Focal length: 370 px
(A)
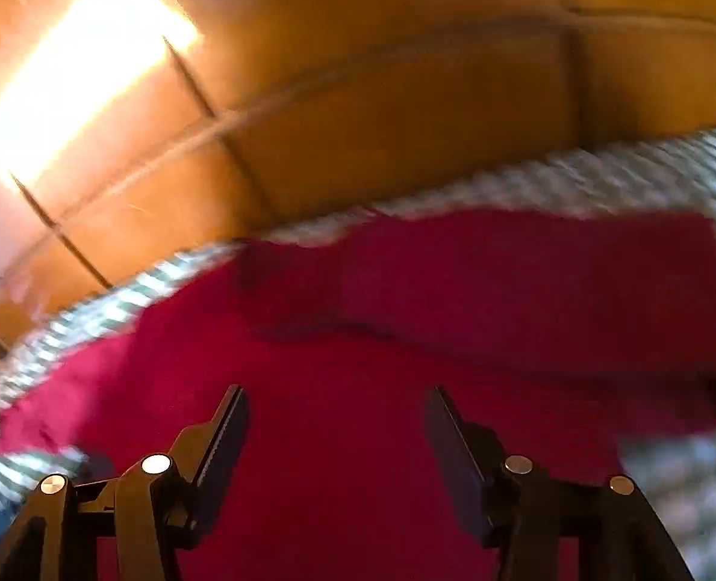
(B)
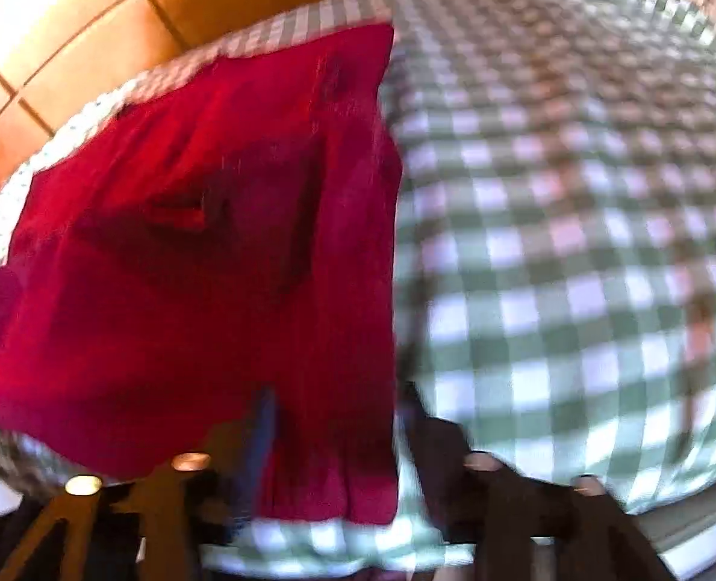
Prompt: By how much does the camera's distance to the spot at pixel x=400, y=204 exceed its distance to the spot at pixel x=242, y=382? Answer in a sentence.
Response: Subtracting the depth of the spot at pixel x=242, y=382 from that of the spot at pixel x=400, y=204 gives 42 mm.

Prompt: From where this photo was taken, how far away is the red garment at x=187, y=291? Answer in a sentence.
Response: The camera depth at the red garment at x=187, y=291 is 150 mm.

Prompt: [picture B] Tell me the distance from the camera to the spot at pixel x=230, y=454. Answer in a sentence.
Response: The estimated depth of the spot at pixel x=230, y=454 from the camera is 77 mm.

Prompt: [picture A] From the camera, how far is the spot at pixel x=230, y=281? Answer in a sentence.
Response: The spot at pixel x=230, y=281 has a depth from the camera of 331 mm.

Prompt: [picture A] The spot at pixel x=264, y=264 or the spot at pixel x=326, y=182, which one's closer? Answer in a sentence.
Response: Of the spot at pixel x=326, y=182 and the spot at pixel x=264, y=264, the shallower in depth is the spot at pixel x=264, y=264.

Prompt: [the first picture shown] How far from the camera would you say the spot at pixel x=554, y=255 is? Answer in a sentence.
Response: The camera sees the spot at pixel x=554, y=255 at a depth of 217 mm.

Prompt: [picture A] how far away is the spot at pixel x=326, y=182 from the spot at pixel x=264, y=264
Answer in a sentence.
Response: The real-world distance between the spot at pixel x=264, y=264 and the spot at pixel x=326, y=182 is approximately 151 mm.

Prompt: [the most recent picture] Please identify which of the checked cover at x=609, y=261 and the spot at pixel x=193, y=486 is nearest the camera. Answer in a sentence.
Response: Of the checked cover at x=609, y=261 and the spot at pixel x=193, y=486, the camera is closer to the spot at pixel x=193, y=486.

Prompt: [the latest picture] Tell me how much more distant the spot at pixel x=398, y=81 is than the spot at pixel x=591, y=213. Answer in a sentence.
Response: Seen from the camera, the spot at pixel x=398, y=81 lies further off than the spot at pixel x=591, y=213 by about 82 mm.

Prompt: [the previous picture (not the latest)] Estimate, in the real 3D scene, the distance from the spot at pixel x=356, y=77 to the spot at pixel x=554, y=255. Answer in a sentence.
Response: distance from the spot at pixel x=356, y=77 to the spot at pixel x=554, y=255 is roughly 261 mm

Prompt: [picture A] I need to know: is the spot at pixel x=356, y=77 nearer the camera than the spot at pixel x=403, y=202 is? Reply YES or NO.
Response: YES

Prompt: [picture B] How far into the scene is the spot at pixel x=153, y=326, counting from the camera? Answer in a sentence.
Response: Along the camera's viewing axis, the spot at pixel x=153, y=326 is 144 mm out.

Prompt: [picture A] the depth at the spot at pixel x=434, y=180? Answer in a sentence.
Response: Seen from the camera, the spot at pixel x=434, y=180 lies at a depth of 418 mm.

